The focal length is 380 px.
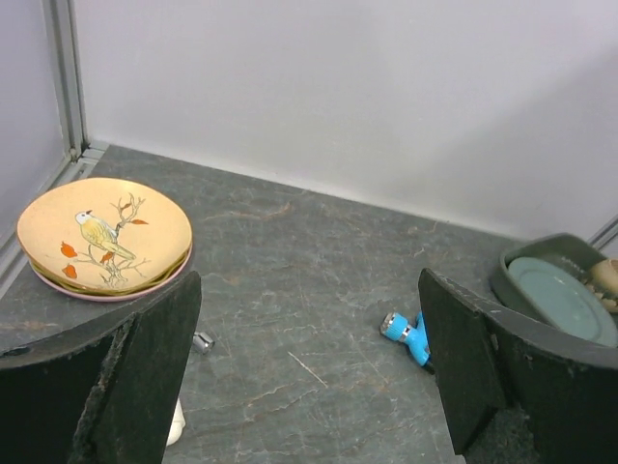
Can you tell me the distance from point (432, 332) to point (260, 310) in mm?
422

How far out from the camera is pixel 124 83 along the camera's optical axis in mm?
641

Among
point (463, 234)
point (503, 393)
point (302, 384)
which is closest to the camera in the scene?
point (503, 393)

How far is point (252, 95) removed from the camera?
66.7cm

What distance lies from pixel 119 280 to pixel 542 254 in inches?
32.90

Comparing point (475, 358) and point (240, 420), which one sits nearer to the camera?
point (475, 358)

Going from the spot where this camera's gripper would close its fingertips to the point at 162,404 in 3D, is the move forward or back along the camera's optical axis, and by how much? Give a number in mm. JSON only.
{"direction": "back", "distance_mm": 38}

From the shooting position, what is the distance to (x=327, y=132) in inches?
28.41

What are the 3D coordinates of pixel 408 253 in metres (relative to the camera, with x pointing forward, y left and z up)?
(0.726, -0.181, -0.039)

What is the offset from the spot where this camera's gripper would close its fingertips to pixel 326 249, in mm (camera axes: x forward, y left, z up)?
(515, -23, -11)

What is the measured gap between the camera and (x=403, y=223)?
0.79 meters

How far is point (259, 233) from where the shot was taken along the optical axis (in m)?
0.64

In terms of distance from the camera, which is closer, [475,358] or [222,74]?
[475,358]

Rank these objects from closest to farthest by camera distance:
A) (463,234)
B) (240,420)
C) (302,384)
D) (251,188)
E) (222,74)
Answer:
(240,420) < (302,384) < (222,74) < (251,188) < (463,234)

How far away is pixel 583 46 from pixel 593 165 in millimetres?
275

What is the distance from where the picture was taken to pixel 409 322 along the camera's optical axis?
23.73 inches

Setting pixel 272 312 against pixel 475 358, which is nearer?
pixel 475 358

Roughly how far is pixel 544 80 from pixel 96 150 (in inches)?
32.30

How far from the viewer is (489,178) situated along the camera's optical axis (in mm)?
810

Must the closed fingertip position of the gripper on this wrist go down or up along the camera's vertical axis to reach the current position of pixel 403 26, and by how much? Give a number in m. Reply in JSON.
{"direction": "up", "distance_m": 0.350}

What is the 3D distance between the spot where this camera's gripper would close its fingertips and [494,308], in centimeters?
6.9

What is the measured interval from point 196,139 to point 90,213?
265 mm

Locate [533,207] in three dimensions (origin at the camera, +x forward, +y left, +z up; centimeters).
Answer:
(87.2, -50.8, 6.0)

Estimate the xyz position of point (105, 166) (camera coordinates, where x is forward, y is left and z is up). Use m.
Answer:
(0.644, 0.358, 0.114)

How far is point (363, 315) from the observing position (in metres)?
0.58

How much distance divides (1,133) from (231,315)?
15.30 inches

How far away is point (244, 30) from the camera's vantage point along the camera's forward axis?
0.60 metres
